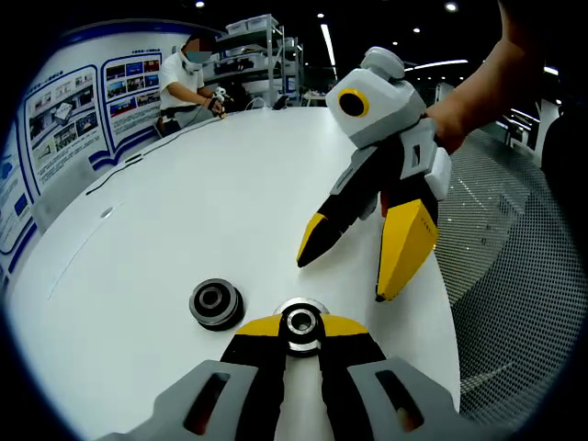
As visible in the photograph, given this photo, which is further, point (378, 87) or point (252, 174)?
point (252, 174)

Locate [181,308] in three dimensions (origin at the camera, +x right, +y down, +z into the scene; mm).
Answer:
(-105, 75, 142)

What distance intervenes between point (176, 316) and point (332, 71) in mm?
5669

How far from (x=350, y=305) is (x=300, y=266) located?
54mm

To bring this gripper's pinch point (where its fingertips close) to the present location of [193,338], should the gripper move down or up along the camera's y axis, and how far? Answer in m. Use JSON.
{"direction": "down", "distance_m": 0.032}

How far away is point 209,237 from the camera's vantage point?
214 mm

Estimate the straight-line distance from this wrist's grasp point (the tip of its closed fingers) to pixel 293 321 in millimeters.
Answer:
10

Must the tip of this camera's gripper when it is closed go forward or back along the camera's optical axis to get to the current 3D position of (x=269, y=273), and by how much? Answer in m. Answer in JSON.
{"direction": "forward", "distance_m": 0.059}

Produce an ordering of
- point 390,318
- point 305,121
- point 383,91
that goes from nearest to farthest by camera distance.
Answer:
point 383,91 → point 390,318 → point 305,121

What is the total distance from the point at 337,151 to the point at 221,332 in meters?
0.432

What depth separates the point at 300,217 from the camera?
0.783 feet

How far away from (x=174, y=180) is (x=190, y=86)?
131.1cm

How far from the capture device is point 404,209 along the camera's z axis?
0.304 feet

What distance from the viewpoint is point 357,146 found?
6.80 inches

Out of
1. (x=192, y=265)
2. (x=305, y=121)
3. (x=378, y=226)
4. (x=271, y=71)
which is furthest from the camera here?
(x=271, y=71)

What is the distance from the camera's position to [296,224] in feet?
0.748

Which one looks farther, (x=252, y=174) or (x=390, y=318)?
(x=252, y=174)

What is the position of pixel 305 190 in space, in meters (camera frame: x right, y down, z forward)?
(0.011, -0.052, 0.288)

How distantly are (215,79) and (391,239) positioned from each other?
2.731 meters

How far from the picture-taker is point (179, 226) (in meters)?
0.231

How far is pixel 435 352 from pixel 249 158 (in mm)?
456

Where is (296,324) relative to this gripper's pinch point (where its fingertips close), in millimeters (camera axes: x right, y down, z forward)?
(-5, 9, 6)

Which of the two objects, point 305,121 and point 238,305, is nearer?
point 238,305

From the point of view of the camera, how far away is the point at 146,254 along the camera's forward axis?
0.627 ft

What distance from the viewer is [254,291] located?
0.523ft

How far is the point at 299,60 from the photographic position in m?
2.505

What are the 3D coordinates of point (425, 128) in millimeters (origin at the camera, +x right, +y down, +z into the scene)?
(93, -71, 106)
